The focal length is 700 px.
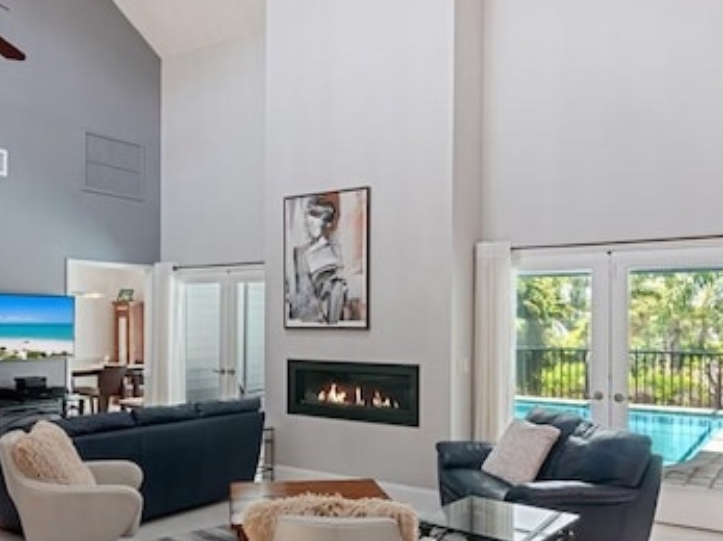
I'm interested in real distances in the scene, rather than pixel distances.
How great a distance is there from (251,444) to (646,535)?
3117 mm

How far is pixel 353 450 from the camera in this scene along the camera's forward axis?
624 cm

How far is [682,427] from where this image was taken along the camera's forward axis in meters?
5.38

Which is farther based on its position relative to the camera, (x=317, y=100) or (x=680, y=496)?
(x=317, y=100)

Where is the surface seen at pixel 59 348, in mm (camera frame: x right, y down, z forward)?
(-3322, 866, 7384)

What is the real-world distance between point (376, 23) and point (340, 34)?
0.39 meters

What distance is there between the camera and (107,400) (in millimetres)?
8105

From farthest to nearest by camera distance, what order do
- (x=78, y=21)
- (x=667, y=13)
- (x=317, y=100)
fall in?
(x=78, y=21) → (x=317, y=100) → (x=667, y=13)

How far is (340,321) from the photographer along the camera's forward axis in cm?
638

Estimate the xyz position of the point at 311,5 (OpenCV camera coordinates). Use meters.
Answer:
(-0.50, -2.49, 6.89)

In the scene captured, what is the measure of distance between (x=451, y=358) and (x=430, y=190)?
1424mm

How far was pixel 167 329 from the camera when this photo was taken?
828 centimetres

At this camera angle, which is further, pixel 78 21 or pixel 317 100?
pixel 78 21

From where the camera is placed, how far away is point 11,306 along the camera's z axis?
22.9 ft

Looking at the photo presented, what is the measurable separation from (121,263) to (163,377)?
4.80 feet

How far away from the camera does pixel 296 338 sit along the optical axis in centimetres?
667

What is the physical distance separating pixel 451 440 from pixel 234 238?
366 centimetres

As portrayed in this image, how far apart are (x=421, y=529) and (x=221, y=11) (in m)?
6.60

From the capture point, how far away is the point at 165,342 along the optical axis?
823 centimetres

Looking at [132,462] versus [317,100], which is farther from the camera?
[317,100]

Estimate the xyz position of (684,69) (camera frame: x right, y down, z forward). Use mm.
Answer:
(2394, -1469, 5551)

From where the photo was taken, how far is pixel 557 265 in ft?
19.5

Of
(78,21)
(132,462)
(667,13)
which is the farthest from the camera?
(78,21)
